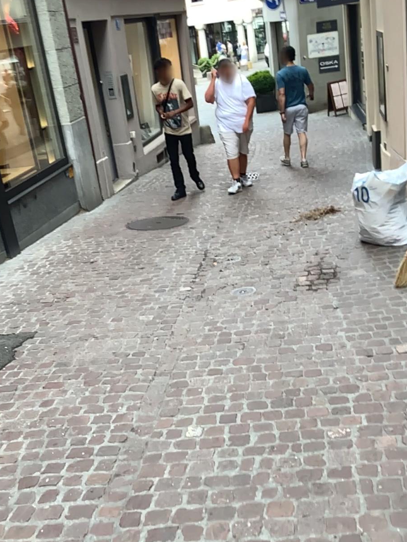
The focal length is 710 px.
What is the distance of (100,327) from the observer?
4769 mm

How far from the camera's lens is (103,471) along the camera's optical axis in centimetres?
301

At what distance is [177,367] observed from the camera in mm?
3979

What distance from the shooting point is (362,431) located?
303cm

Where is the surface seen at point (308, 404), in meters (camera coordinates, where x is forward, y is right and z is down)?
(3.34, 0.50, 0.63)

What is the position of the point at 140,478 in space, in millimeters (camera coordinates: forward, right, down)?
(2922, -261, 860)

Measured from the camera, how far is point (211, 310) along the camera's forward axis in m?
4.81

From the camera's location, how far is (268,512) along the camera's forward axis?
256 cm

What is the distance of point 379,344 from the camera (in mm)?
3918

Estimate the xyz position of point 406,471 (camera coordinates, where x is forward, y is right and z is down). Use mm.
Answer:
(2677, 777, 771)

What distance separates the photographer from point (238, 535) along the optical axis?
2452 millimetres

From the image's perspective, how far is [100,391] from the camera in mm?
3809
